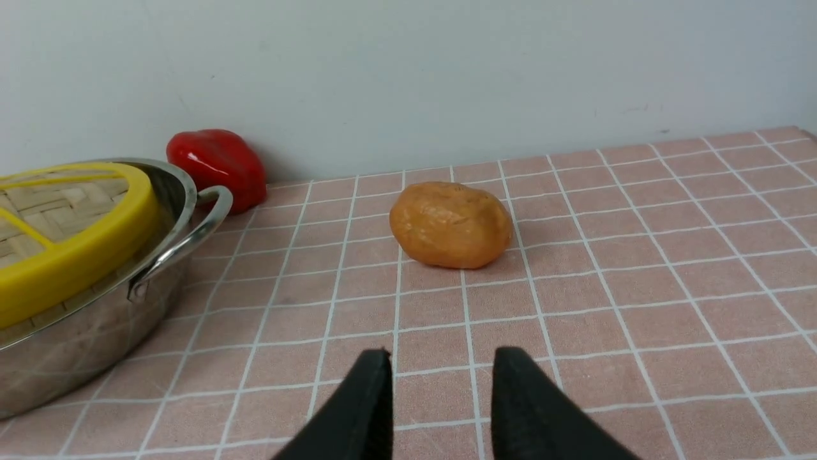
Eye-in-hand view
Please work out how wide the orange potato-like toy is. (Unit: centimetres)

The orange potato-like toy: about 6.3 cm.

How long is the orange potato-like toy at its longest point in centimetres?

9.4 cm end to end.

